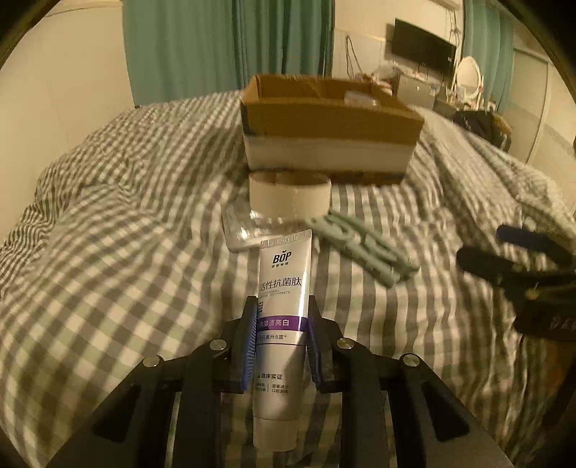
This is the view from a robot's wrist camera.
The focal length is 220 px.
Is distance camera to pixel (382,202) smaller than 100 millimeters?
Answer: No.
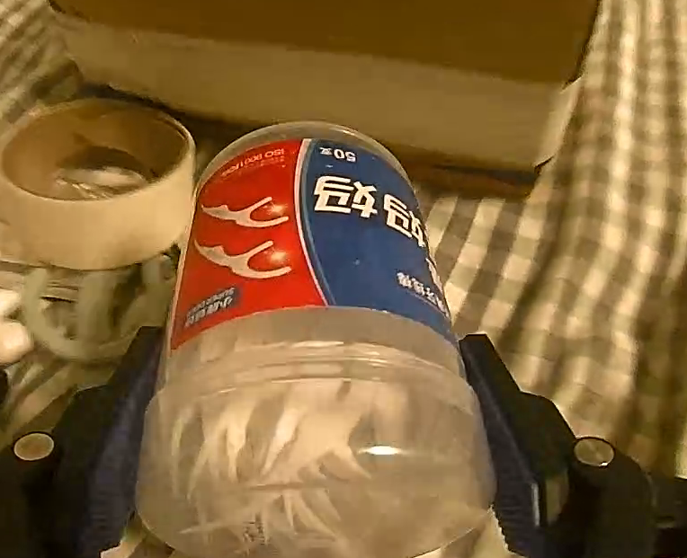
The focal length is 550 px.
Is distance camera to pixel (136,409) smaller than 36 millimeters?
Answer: No.
